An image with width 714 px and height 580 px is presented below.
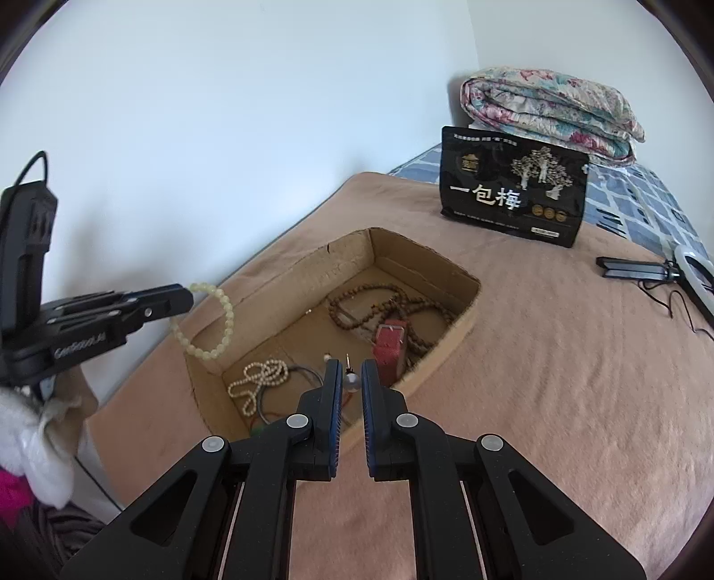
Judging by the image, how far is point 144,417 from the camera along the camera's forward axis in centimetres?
25.6

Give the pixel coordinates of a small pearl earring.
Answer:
(351, 382)

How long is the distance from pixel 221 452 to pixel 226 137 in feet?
1.422

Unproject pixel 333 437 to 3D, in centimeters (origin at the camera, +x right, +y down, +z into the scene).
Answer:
(-0.5, 4.1, 7.3)

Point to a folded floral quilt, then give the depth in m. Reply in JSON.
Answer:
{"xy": [554, 112], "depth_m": 0.602}

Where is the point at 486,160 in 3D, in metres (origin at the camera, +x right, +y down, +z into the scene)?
(0.199, -0.200, 0.335)

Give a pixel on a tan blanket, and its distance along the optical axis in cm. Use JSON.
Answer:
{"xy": [558, 379], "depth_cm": 20.3}

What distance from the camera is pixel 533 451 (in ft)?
0.544

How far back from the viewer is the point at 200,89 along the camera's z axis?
0.889ft

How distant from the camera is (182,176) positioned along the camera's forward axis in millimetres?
317

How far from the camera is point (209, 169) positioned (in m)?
0.346

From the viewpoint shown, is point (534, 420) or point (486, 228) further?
point (486, 228)

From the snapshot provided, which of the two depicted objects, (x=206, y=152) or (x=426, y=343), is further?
(x=206, y=152)

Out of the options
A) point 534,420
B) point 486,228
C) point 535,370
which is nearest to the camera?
point 534,420

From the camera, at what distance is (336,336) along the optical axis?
294mm

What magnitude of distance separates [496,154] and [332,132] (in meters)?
0.333

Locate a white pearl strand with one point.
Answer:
(261,377)

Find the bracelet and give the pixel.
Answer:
(210, 321)

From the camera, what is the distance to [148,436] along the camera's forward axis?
0.775ft

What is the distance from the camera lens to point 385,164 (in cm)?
66.5

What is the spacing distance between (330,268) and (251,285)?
139 millimetres

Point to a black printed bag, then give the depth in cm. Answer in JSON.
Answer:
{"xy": [513, 196], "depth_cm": 33.8}

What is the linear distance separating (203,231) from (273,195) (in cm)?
14.4
